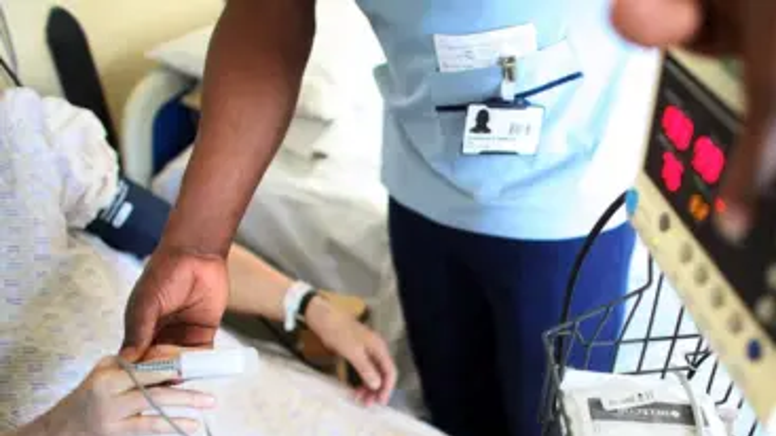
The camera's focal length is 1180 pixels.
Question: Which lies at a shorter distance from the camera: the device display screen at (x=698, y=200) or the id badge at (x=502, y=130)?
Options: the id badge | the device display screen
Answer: the device display screen

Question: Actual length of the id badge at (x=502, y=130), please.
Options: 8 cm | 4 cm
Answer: 8 cm

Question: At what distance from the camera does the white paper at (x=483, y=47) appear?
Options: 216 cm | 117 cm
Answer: 117 cm

